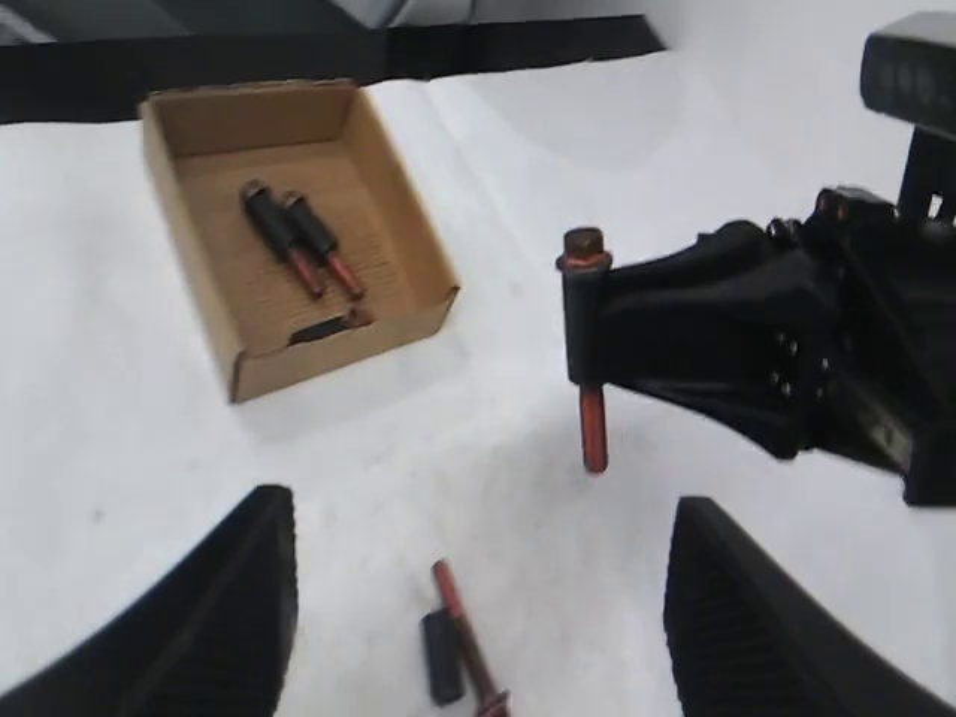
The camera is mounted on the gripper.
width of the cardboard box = 137 millimetres.
